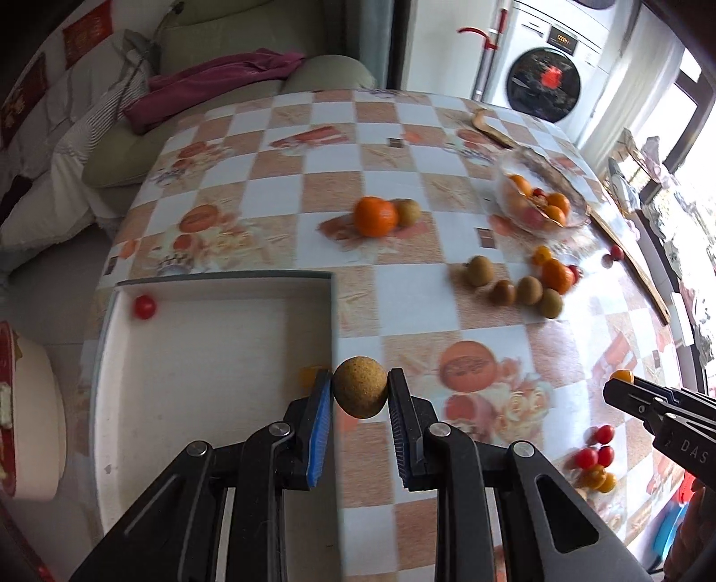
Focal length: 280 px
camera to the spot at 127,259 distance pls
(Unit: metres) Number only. 0.229
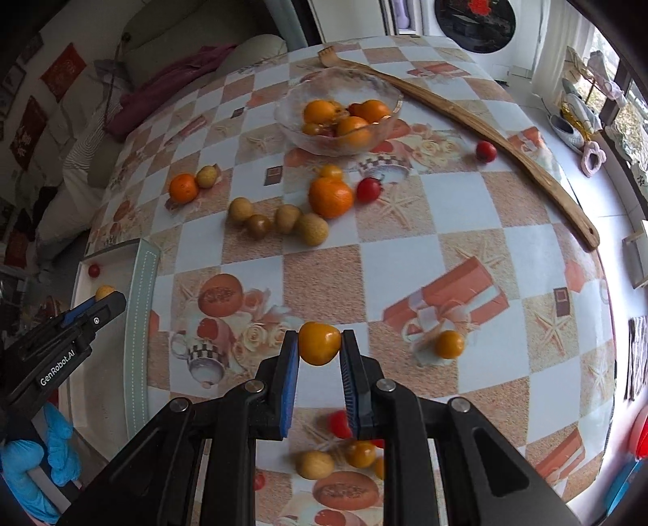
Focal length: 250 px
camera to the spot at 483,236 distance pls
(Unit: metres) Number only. 0.173
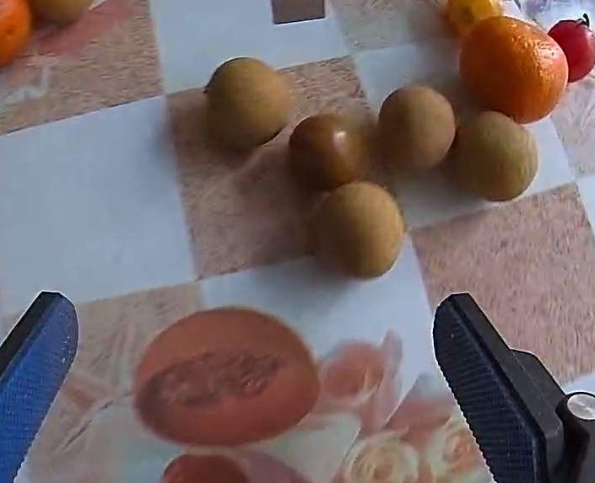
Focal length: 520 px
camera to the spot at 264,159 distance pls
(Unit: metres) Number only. 0.160
